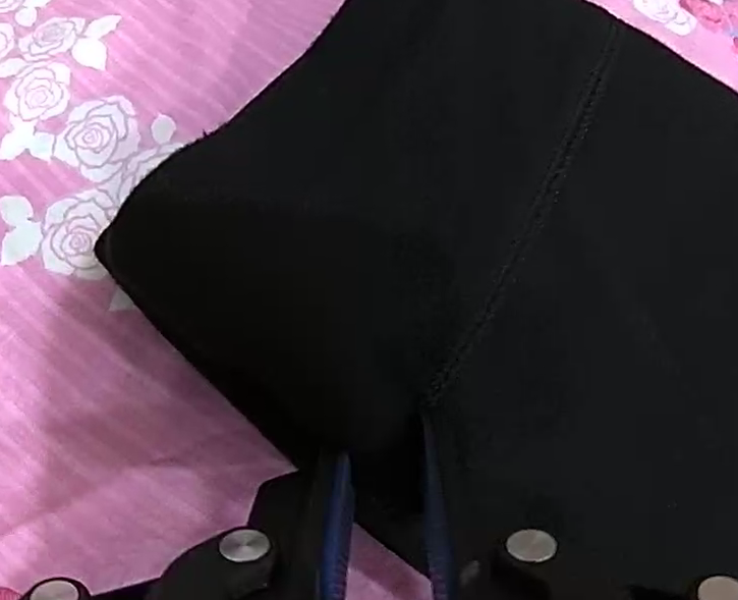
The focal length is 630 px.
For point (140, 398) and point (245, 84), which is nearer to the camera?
point (140, 398)

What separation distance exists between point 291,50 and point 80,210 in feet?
0.281

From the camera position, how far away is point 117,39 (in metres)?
0.180

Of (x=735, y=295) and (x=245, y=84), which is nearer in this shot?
(x=735, y=295)

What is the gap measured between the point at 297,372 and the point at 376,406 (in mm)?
17

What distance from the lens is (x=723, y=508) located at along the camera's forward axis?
0.129m

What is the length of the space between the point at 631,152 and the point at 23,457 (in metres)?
0.173

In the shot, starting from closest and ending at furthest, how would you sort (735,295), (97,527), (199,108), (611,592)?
(611,592) → (97,527) → (735,295) → (199,108)

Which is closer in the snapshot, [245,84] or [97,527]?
[97,527]

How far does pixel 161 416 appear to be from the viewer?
0.136 m

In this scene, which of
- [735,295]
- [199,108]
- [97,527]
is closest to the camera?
[97,527]

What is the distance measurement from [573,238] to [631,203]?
2.2 cm

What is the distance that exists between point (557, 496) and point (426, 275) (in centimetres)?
5.6

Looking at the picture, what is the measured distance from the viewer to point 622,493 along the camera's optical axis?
12.8 cm

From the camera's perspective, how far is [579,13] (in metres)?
0.170

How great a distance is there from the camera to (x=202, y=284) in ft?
0.416

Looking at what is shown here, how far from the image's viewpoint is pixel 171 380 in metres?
0.141

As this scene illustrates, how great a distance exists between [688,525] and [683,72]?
13.5cm

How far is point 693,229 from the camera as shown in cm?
15.3

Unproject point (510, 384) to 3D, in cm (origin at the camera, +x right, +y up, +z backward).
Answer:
(3.0, -1.8, -13.3)

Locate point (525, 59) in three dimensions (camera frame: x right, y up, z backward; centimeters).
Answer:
(4.4, 6.7, -16.2)

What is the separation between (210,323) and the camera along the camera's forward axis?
0.128 m

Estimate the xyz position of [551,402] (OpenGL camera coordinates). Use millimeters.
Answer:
(40, -23, -133)
